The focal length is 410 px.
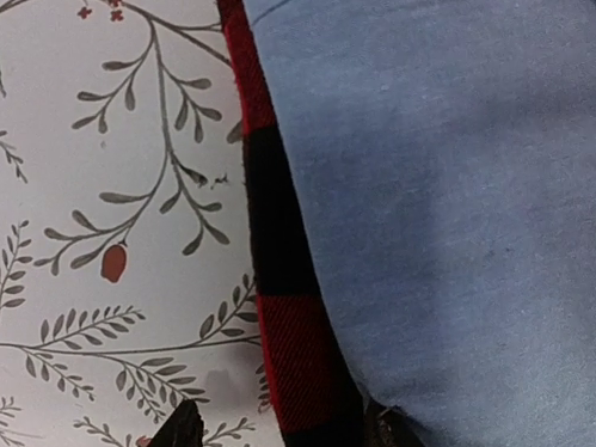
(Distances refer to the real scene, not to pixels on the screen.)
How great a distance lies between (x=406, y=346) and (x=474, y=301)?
1.6 cm

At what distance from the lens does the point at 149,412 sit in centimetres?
11.2

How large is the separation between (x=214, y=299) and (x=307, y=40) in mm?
73

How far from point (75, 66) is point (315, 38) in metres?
0.074

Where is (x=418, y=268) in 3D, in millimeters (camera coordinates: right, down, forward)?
(22, 8, 73)

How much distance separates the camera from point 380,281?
3.00 inches

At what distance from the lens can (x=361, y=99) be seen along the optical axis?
6.9 centimetres

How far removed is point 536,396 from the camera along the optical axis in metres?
0.064

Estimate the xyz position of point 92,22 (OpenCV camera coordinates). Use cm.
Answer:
(-6.0, -5.9, 9.8)

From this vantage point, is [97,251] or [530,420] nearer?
[530,420]

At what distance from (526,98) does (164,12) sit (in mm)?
96

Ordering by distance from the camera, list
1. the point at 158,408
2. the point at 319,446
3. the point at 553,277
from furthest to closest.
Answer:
the point at 158,408
the point at 319,446
the point at 553,277

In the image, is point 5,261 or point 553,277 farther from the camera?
point 5,261

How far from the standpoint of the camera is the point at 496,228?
2.64 inches

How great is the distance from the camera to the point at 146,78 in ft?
0.336

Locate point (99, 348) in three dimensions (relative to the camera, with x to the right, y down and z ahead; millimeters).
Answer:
(-59, 38, 108)

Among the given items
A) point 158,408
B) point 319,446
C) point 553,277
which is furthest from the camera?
point 158,408

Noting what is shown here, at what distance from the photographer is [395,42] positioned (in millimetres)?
63

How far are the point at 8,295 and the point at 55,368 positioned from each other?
2.7cm

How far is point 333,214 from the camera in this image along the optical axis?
7.7 cm

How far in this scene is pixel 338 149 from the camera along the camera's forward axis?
7.3 cm

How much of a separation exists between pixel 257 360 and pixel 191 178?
0.182 ft
